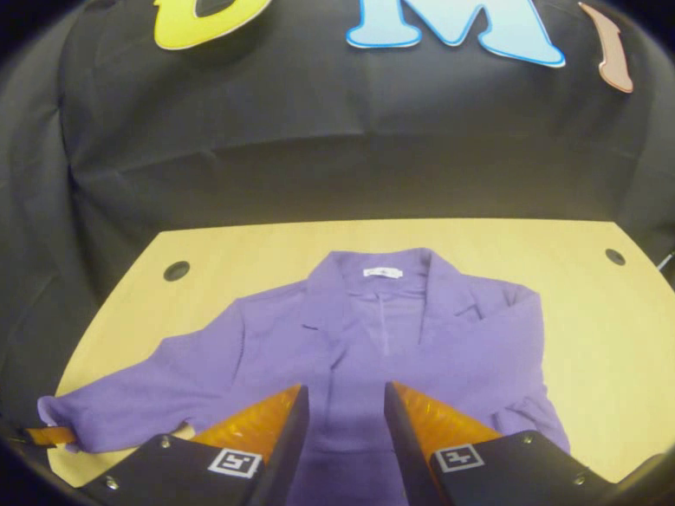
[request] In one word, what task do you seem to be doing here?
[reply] Folding
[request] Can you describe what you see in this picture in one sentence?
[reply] A purple jacket with lapels lies spread on a light wooden table in front of a black cloth backdrop with colorful letters, with my black and orange gripper fingers in the foreground.
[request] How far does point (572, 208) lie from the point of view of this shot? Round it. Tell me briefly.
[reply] About 47 centimeters from the camera.
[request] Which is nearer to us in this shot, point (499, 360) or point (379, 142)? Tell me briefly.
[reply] Point (499, 360) is closest.
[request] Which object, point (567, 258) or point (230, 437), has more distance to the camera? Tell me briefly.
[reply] Point (567, 258) sits farther back.
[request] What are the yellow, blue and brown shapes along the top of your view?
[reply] They are colorful cut-out letters, partly cut off by the top of the view.
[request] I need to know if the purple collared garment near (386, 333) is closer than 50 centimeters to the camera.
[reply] yes
